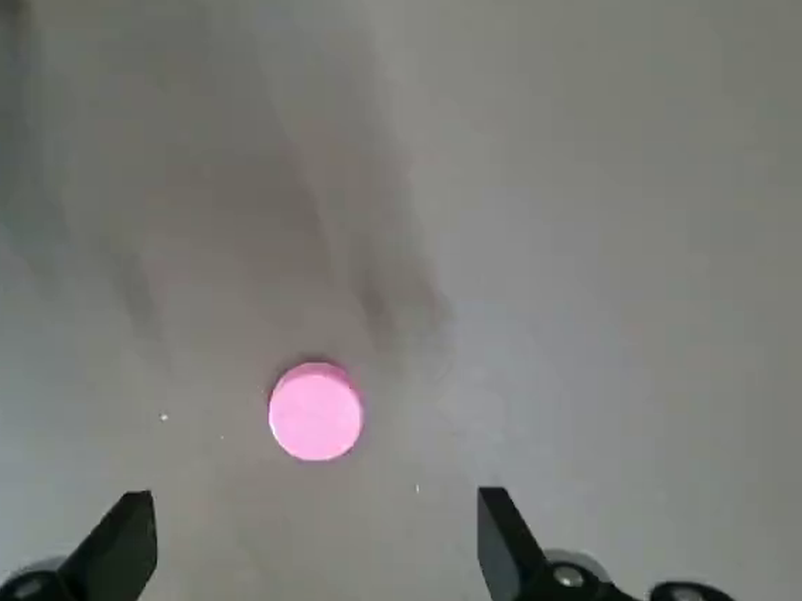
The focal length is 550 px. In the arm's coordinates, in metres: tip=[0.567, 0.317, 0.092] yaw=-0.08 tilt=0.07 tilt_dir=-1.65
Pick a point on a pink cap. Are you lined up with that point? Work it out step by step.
Pink cap: at (316, 413)
Spot straight below the gripper: (330, 404)
Error right in the image ≈ -0.006 m
Error up in the image ≈ -0.004 m
Image right, in the arm's axes = (cos(yaw), sin(yaw)) = (cos(-0.08), sin(-0.08)) = (0.997, -0.080)
Image up, in the arm's axes = (-sin(yaw), cos(yaw)) = (0.080, 0.997)
Move = error right × image right + error up × image up = -0.006 × (0.997, -0.080) + (-0.004) × (0.080, 0.997) = (-0.006, -0.004) m
Goal = tip + move = (0.567, 0.317) + (-0.006, -0.004) = (0.561, 0.313) m
Distance to move = √((-0.006)² + (-0.004)²) = 0.007 m
Lined up (within 0.02 m)? 0.007 < 0.02, so yes
